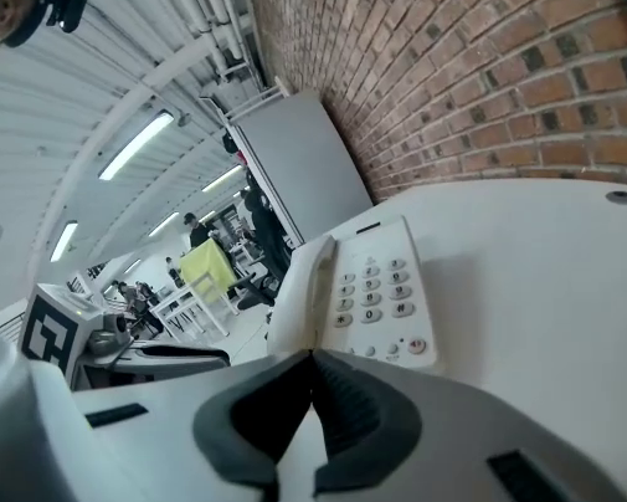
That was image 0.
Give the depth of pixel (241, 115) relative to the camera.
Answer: 1.335 m or so.
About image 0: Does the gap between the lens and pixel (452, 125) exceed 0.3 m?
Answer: yes
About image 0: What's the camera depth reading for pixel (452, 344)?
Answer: I'd estimate 0.129 m.
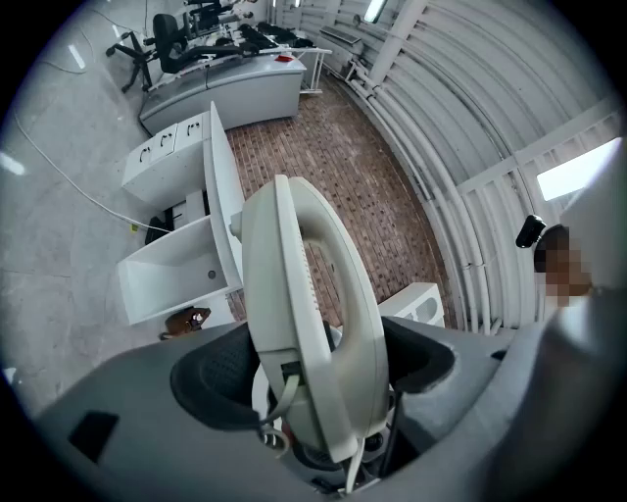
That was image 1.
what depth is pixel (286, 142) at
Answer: Looks like 1.269 m.
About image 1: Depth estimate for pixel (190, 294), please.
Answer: 0.849 m from the camera.
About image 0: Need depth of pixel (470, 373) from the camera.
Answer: 0.100 m from the camera.
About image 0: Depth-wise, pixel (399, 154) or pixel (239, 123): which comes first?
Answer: The closer one is pixel (399, 154).
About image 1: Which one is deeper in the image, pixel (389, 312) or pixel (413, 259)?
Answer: Probably pixel (413, 259).
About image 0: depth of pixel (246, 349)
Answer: 1.562 m or so.
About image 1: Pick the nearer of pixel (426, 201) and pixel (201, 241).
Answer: Pixel (201, 241) is in front.
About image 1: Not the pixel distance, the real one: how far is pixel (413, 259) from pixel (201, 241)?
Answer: I'd say 1.742 m.
